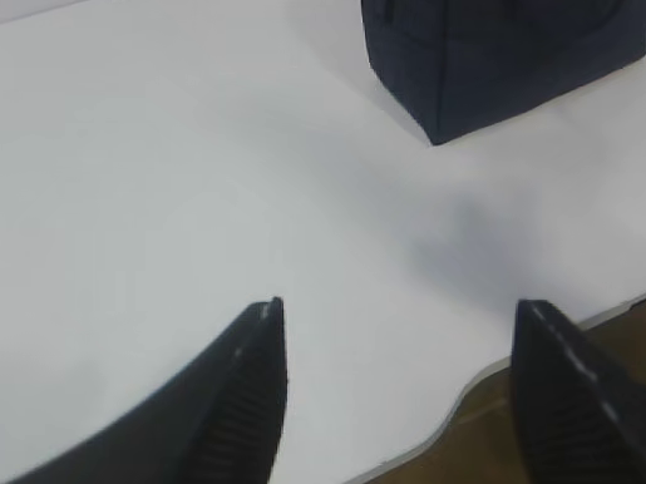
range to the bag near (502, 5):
434 millimeters
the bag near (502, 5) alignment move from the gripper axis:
Right 77 millimeters, then up 33 millimeters
